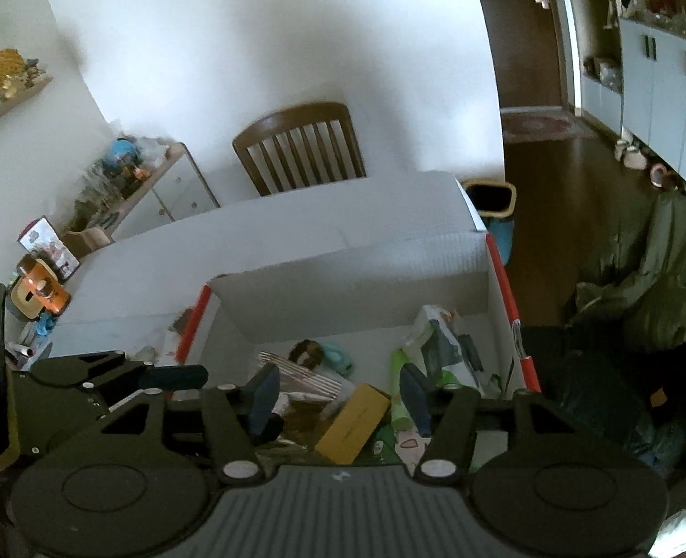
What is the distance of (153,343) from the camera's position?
0.46 m

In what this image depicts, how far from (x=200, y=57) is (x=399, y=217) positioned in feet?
3.60

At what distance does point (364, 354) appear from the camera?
330mm

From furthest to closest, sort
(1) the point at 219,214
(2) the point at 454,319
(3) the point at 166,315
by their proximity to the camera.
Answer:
(1) the point at 219,214 → (3) the point at 166,315 → (2) the point at 454,319

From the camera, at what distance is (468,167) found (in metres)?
1.24

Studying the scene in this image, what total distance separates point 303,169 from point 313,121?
0.708ft

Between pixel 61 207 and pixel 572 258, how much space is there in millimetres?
2084

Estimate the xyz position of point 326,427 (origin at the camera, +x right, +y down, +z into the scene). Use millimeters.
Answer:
(-13, 117, 246)

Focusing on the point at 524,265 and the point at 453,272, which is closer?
the point at 453,272

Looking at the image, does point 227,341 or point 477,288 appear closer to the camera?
point 477,288

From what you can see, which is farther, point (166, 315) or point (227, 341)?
point (166, 315)

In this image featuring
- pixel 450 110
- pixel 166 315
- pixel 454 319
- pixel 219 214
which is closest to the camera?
pixel 454 319

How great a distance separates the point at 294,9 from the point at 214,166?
2.481 ft

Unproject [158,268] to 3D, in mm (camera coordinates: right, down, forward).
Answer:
(-379, -23, 614)

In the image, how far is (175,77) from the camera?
103.3 centimetres

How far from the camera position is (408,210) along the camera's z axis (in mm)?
487

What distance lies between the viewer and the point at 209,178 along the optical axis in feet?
4.55

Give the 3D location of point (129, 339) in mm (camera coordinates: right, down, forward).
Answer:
(-373, 102, 491)

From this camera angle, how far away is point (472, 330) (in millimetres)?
308

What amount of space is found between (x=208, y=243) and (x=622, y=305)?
0.77 metres

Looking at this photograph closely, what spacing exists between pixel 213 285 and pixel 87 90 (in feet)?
5.03

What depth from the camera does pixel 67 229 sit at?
0.91m

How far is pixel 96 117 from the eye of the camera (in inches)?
43.04
